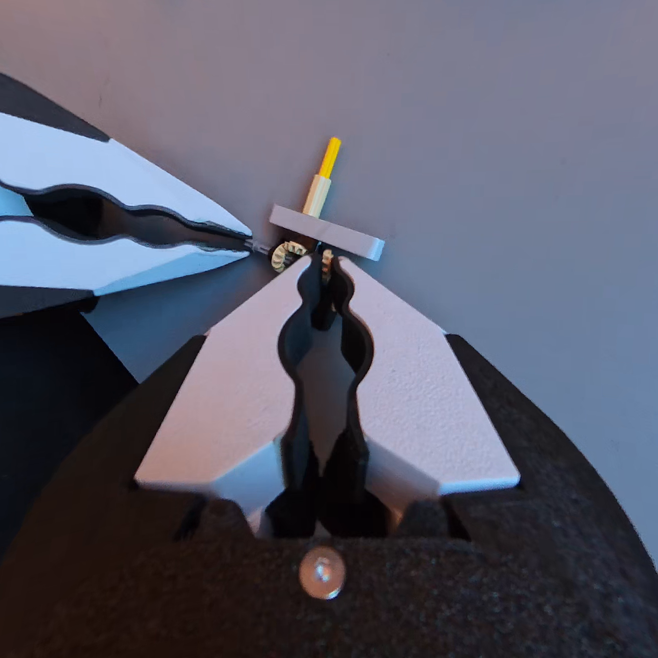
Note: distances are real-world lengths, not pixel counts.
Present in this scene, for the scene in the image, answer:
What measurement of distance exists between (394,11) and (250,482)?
16.3 cm

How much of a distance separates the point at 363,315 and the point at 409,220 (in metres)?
0.06

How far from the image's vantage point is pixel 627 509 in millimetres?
125

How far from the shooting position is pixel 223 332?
0.318 feet

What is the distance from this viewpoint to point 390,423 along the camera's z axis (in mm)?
75

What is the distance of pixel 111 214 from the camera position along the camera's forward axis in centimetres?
22.0

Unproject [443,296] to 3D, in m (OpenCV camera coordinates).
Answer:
(0.042, -0.013, 0.142)

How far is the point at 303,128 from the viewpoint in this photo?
0.16 metres

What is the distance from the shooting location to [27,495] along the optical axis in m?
0.19

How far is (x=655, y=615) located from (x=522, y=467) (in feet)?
0.07

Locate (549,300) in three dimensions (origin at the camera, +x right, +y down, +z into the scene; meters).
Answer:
(0.072, -0.010, 0.127)

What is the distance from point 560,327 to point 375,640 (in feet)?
0.37

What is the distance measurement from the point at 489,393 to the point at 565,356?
2.50 inches

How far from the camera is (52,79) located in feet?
0.78

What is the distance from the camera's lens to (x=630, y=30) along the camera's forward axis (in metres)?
0.11

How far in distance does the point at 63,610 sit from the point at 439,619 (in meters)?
0.04

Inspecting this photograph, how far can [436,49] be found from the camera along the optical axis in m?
0.13

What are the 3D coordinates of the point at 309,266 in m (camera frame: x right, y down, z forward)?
(-0.006, -0.021, 0.122)
